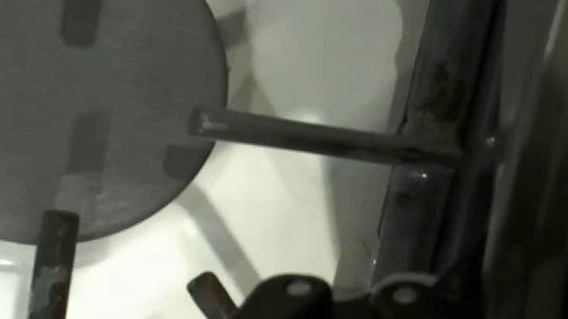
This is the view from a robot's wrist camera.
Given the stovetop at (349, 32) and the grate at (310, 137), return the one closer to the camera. grate
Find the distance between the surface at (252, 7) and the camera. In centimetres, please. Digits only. 22.1
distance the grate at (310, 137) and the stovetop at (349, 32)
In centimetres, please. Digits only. 7.1
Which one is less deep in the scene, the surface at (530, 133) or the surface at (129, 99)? surface at (530, 133)
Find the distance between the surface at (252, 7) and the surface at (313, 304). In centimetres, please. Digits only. 12.3
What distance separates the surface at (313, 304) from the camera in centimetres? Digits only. 12.1
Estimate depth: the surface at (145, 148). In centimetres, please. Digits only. 18.8
